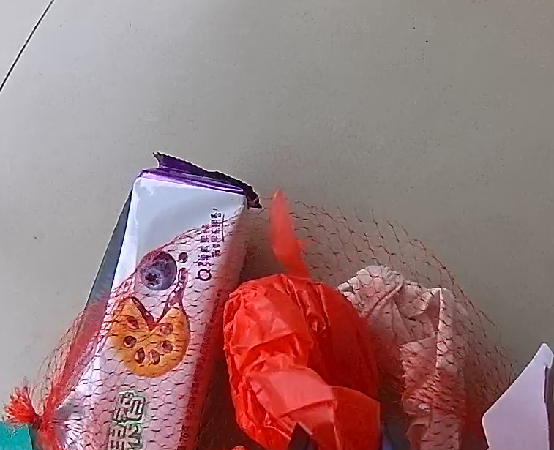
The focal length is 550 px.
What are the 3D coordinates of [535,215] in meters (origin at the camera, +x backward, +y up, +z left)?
(-0.262, 0.008, -0.131)

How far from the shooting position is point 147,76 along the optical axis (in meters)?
0.324

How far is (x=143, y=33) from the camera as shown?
13.13 inches

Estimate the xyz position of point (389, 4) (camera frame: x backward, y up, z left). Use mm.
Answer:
(-308, 134, -62)

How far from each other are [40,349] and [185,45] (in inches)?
7.73

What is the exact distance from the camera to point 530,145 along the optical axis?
27.2 centimetres

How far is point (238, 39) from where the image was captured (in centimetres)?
31.8

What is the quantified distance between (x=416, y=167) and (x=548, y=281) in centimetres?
8.9

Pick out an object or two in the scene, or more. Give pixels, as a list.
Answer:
- crumpled pink tissue (424, 331)
- orange plastic bag (299, 358)
- red mesh net (373, 257)

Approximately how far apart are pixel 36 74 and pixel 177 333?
0.223 m

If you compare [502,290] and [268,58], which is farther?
[268,58]

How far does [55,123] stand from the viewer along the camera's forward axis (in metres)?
0.329

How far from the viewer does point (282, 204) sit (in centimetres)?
28.3

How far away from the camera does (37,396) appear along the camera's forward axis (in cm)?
28.6

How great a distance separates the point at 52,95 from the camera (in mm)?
336

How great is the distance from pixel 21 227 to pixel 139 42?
0.134m

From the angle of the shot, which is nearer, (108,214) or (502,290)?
(502,290)
